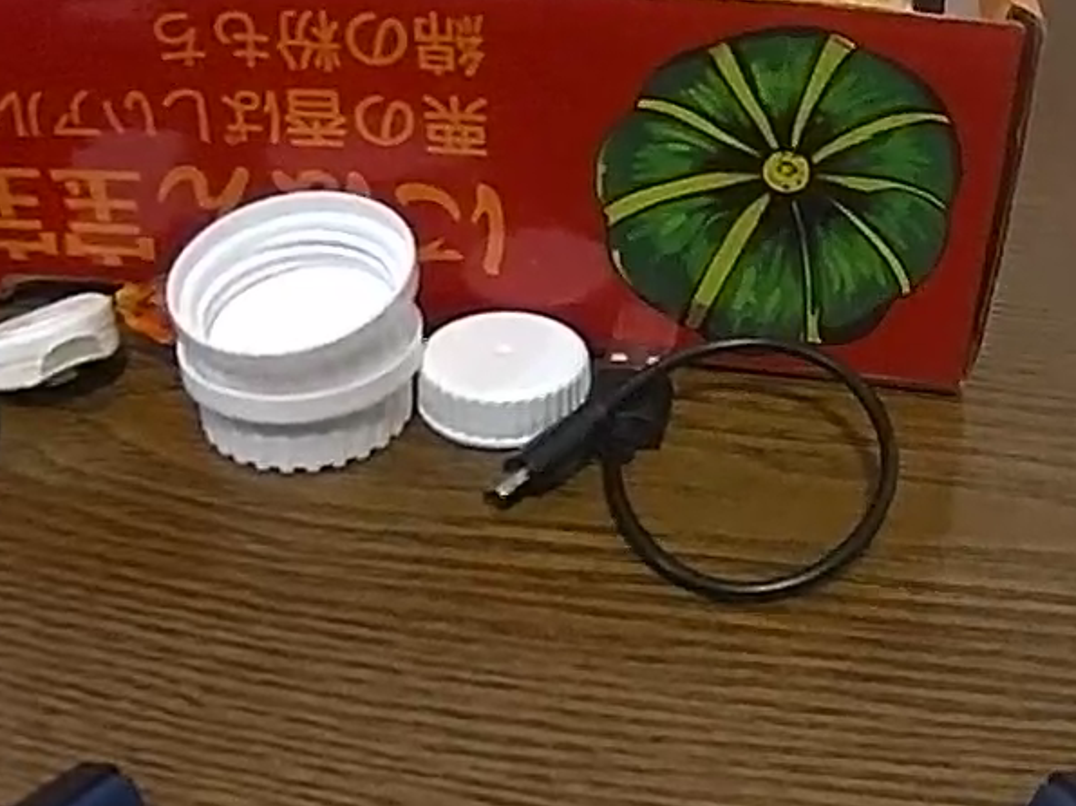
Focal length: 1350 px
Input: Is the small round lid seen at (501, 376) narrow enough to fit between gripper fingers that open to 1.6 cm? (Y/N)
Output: N
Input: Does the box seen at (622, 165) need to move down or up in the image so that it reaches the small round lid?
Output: down
